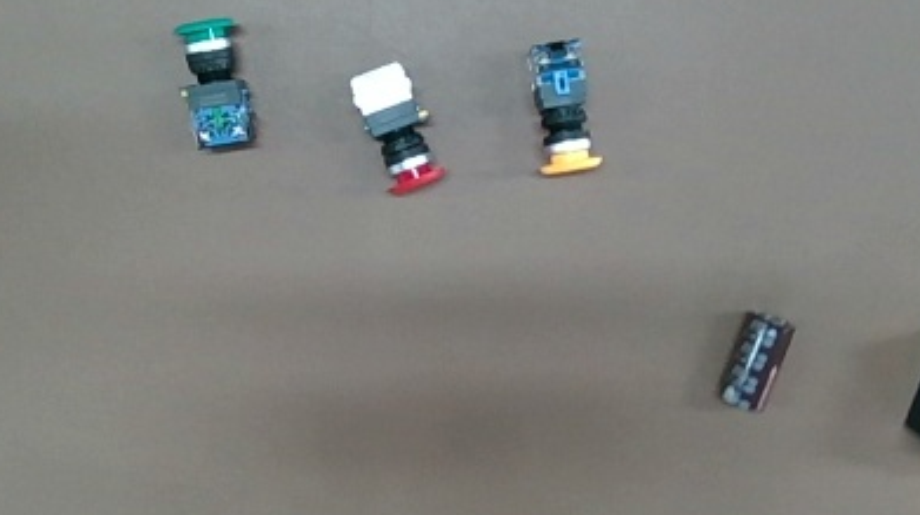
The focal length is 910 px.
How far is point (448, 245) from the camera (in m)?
0.608
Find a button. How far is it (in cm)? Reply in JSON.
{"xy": [215, 97], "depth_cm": 56.8}
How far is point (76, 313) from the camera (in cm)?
61.7
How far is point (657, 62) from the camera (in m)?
0.590
